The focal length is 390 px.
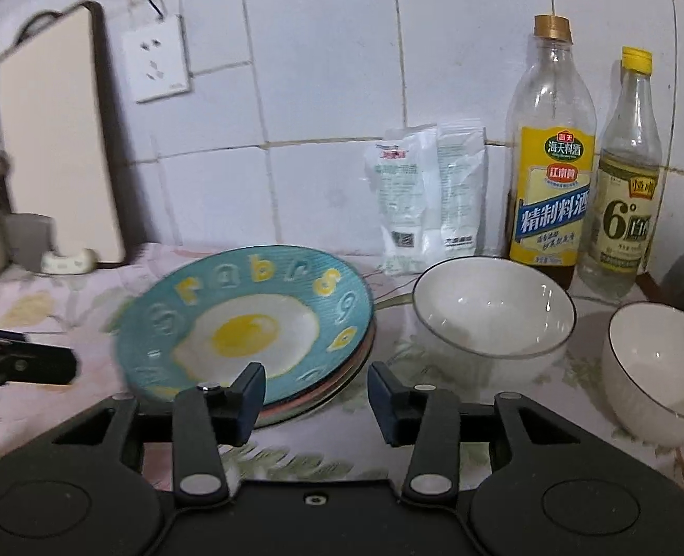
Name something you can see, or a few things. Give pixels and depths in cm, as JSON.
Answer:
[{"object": "white pouch", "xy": [426, 198], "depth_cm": 35.7}]

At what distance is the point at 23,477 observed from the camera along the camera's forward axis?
0.043 meters

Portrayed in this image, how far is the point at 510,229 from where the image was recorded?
352 millimetres

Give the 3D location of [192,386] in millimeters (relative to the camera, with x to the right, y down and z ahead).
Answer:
(-105, 77, 256)

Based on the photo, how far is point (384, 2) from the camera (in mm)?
301

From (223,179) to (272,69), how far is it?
14.6 centimetres

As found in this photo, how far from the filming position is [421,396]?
0.096 meters

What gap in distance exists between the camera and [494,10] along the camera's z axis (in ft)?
0.925

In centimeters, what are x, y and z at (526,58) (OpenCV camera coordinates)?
(18.0, -20.8, 30.0)

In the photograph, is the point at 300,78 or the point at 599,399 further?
the point at 300,78

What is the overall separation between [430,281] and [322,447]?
14.4cm

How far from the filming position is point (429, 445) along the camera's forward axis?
0.070m

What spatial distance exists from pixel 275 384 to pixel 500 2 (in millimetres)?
384

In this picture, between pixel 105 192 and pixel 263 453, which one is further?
pixel 105 192

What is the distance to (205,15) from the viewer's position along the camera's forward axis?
0.332 metres

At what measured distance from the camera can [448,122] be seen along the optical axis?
1.157 ft

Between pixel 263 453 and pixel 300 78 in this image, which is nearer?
pixel 263 453

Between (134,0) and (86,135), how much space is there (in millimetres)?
182
